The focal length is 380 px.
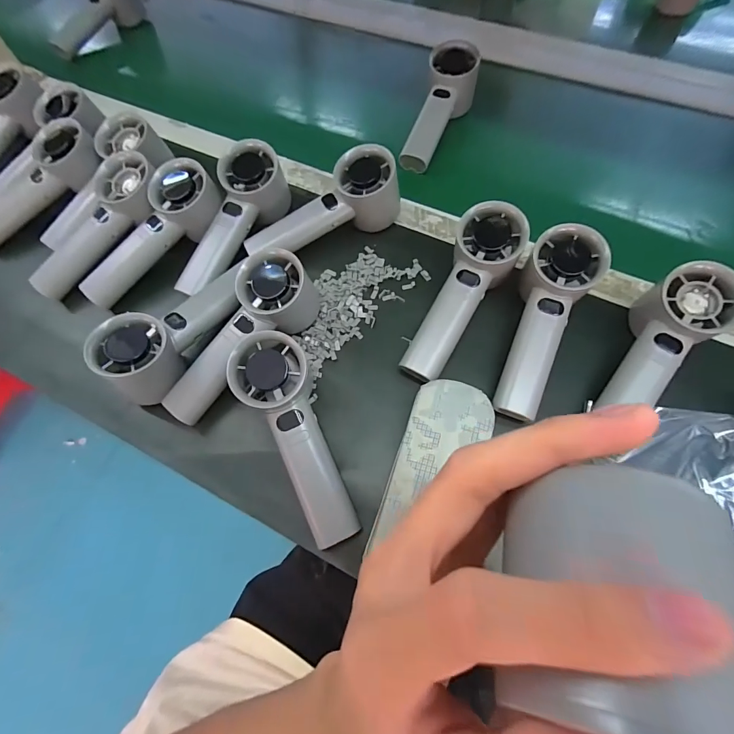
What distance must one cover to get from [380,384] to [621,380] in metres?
0.188

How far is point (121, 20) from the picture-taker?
0.577 metres

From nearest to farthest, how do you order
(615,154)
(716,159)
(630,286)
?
(630,286), (716,159), (615,154)

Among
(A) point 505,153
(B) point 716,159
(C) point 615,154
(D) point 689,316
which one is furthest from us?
(A) point 505,153

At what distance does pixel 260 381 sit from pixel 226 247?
15.3cm

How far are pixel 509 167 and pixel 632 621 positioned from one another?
1.209 m

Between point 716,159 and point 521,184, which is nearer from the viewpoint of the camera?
point 716,159

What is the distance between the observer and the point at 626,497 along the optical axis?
10.2cm

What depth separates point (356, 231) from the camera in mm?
386

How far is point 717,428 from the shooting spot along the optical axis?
0.967ft

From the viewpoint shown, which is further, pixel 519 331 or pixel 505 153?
pixel 505 153

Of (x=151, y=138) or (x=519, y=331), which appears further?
(x=151, y=138)

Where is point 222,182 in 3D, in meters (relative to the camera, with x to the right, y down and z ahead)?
(-0.135, -0.172, 0.354)

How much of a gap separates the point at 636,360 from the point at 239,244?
35.5cm

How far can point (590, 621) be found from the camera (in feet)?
0.232

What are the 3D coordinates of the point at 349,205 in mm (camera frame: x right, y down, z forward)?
(-16, -152, 358)

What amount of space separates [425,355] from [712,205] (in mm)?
884

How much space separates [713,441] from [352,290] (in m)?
0.317

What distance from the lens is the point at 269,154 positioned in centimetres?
36.0

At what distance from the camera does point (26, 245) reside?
0.409 metres

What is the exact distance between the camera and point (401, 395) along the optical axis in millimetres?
323

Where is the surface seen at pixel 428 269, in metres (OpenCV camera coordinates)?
(0.060, -0.094, 0.367)

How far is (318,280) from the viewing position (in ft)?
1.205
